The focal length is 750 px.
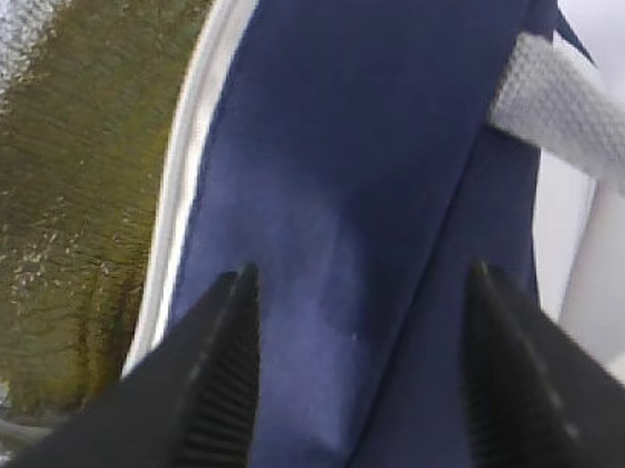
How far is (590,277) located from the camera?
0.312 metres

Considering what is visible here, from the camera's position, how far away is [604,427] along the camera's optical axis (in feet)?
0.245

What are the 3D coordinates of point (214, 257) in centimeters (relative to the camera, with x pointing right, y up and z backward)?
(-1.8, -0.4, -14.4)

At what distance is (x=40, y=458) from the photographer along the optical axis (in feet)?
0.243

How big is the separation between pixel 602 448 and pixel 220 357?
0.046 meters

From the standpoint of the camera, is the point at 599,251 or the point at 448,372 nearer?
the point at 448,372

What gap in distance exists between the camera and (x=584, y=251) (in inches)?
12.45

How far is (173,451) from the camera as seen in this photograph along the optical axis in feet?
0.246

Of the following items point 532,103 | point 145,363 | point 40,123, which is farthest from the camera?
point 40,123

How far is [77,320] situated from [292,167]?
0.642 feet

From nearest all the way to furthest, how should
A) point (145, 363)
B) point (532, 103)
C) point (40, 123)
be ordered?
1. point (145, 363)
2. point (532, 103)
3. point (40, 123)

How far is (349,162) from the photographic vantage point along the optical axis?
0.436 feet

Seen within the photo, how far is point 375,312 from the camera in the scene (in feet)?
0.435

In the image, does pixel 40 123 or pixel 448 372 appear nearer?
pixel 448 372

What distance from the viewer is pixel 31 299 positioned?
0.957 ft

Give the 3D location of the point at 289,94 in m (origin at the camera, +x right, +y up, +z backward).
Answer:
(-0.004, 0.025, -0.135)

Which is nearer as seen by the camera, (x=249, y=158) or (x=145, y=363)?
(x=145, y=363)

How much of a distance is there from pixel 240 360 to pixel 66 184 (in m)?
0.205

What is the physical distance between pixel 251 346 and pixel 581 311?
0.761 feet

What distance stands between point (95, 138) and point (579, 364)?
0.780 feet

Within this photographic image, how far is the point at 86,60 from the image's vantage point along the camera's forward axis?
10.63 inches

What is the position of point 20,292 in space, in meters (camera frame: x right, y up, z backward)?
(-0.106, -0.021, -0.288)

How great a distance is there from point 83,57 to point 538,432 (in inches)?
9.18
